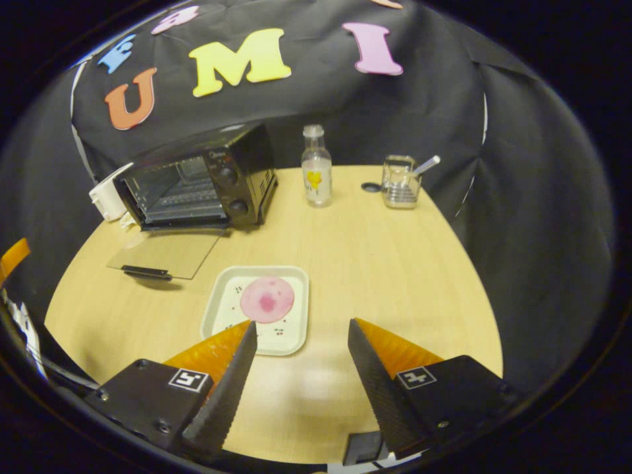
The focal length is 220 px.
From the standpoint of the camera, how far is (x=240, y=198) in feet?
1.166

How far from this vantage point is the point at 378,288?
29.0cm

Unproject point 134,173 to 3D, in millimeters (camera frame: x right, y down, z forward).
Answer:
(-388, -164, 308)

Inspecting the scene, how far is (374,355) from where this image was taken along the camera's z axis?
95 millimetres

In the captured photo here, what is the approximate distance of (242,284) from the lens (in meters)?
0.305

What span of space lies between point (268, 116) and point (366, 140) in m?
0.335

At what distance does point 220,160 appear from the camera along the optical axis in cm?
29.7

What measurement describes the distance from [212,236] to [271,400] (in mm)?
362

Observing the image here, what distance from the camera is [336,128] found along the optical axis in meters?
0.603

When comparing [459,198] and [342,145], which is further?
[459,198]

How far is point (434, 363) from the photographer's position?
0.075 metres

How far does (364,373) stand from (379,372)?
0.026m

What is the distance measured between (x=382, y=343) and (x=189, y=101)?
2.836 feet

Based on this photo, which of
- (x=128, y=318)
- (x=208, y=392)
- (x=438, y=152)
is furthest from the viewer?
(x=438, y=152)

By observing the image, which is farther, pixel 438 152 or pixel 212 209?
pixel 438 152

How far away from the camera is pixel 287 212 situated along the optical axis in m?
0.456

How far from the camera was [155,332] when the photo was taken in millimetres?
226

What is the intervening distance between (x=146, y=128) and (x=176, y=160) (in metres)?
0.581

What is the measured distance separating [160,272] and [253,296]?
169 millimetres

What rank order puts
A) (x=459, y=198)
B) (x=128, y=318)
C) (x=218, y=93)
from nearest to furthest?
(x=128, y=318) → (x=218, y=93) → (x=459, y=198)

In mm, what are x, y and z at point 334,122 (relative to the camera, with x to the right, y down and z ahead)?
(68, -422, 588)

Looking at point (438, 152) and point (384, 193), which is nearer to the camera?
point (384, 193)

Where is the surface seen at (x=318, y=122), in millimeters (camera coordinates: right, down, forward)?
(17, -423, 591)
